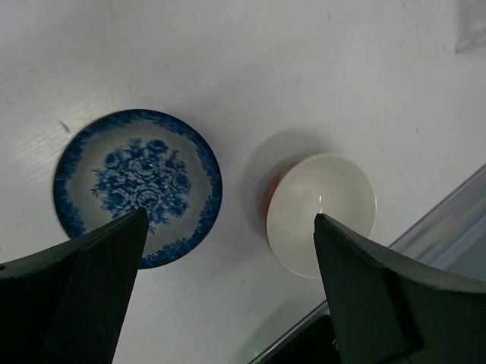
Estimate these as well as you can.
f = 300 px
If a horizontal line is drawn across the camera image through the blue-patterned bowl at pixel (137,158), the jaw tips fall below it.
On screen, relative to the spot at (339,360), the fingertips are higher.
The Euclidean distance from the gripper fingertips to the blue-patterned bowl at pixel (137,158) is 14 centimetres.
